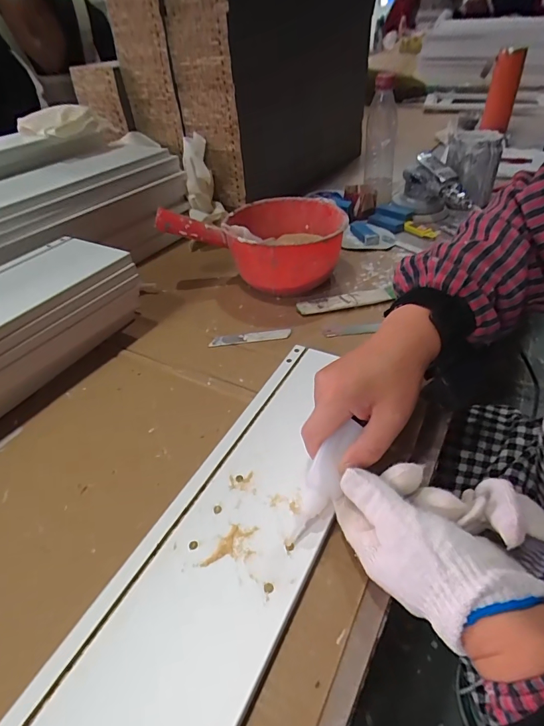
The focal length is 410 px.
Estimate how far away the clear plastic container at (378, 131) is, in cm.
75.5
